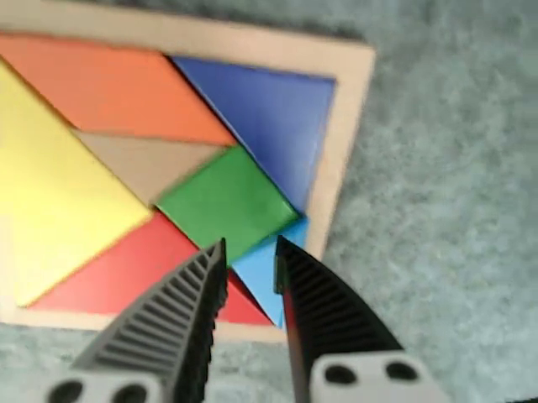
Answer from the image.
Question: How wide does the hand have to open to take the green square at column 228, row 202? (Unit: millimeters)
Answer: Around 34 mm, I'd say.

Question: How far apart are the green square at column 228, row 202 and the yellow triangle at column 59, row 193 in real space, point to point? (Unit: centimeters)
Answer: Roughly 5.3 cm in a straight line.

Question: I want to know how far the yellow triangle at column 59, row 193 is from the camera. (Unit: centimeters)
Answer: 12.1 cm from the camera.

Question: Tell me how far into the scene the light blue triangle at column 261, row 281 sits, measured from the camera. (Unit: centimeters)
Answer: That's 14.1 cm.

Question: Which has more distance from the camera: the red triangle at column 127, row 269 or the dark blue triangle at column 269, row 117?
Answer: That would be the red triangle.

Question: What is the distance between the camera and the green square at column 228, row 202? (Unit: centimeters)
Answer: Roughly 12.5 cm.

